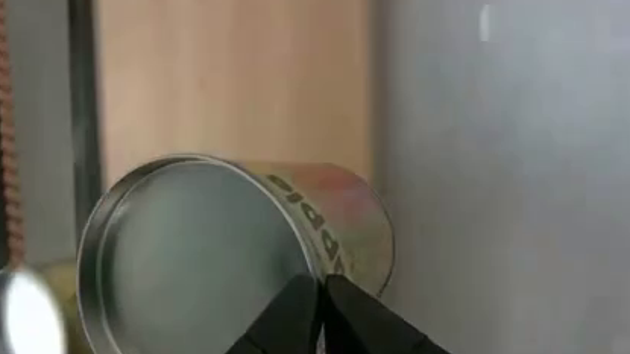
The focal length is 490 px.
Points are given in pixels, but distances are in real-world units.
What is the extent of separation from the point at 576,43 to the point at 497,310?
14.1 cm

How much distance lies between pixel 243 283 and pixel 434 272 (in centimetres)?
18.6

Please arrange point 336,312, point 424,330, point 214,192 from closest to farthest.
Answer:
point 336,312 < point 214,192 < point 424,330

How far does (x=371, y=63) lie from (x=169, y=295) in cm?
16.8

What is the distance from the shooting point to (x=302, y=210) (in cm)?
11.6

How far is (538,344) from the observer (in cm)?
26.3

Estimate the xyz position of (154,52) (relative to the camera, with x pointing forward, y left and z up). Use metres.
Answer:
(0.316, 0.105, 0.080)

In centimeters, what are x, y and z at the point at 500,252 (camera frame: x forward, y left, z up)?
(27.0, -9.9, -4.1)

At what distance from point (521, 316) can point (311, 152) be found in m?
0.142

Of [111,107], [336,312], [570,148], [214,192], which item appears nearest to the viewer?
[336,312]

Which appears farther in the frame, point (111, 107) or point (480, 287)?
point (111, 107)

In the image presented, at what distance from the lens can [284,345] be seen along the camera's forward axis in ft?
0.228

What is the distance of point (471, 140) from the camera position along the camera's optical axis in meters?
0.275

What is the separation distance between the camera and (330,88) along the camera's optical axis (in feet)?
0.864

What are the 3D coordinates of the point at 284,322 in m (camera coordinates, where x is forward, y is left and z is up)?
(0.078, 0.005, -0.024)

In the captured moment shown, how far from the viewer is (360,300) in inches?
3.50

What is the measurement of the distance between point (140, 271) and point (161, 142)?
0.652 ft

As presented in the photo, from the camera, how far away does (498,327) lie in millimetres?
271

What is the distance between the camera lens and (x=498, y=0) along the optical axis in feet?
0.876

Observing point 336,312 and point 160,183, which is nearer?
point 336,312

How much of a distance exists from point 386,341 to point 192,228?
2.71 inches

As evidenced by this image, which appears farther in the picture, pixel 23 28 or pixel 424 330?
pixel 23 28

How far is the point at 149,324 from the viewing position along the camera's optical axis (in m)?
0.131
